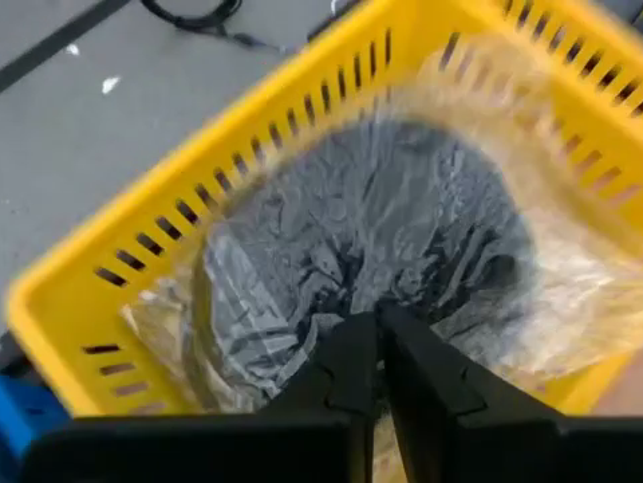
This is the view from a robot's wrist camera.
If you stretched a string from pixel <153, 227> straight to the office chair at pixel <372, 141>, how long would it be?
not found
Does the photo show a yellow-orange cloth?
no
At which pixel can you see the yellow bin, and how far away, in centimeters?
<103, 290>, 12.3 cm
